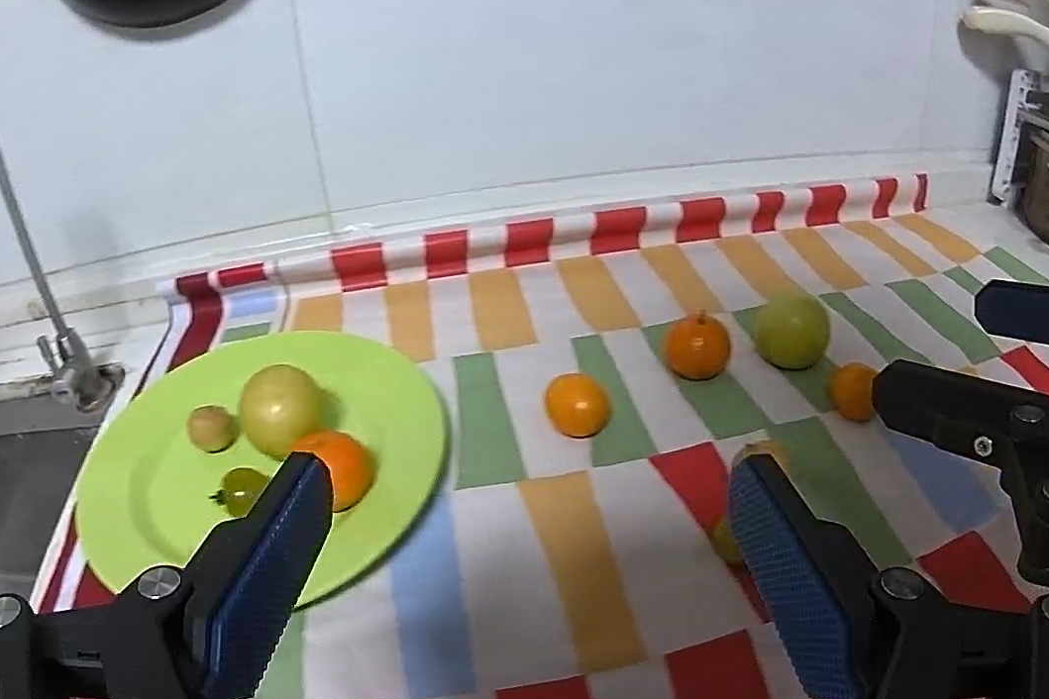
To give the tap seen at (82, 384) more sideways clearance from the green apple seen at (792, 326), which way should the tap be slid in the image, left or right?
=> left
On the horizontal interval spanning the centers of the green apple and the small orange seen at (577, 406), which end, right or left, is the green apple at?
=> right
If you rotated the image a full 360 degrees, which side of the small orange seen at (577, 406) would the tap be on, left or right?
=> left
